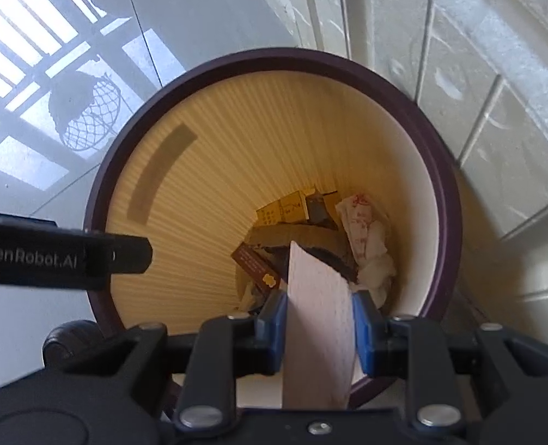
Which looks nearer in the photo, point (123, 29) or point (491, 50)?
point (491, 50)

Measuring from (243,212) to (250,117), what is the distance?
0.15 meters

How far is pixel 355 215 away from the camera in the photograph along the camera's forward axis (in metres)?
0.40

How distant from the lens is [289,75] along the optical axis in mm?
274

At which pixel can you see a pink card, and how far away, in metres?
(318, 338), 0.117 metres

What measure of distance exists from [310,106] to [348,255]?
174 millimetres

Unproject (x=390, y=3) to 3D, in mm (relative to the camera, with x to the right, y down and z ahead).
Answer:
(59, -116, 185)

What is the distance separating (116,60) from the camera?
2.153 feet

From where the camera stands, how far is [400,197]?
0.31 meters

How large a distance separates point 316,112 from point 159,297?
197 millimetres

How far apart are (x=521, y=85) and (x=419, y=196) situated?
14.3 centimetres

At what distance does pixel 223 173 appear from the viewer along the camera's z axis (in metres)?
0.38

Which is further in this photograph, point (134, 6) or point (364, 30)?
point (134, 6)

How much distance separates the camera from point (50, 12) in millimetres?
774

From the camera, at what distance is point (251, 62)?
0.27m

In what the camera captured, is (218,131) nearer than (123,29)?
Yes

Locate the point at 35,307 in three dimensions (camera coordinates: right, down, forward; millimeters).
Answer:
(-398, 143, 577)

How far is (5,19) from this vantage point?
0.84 metres
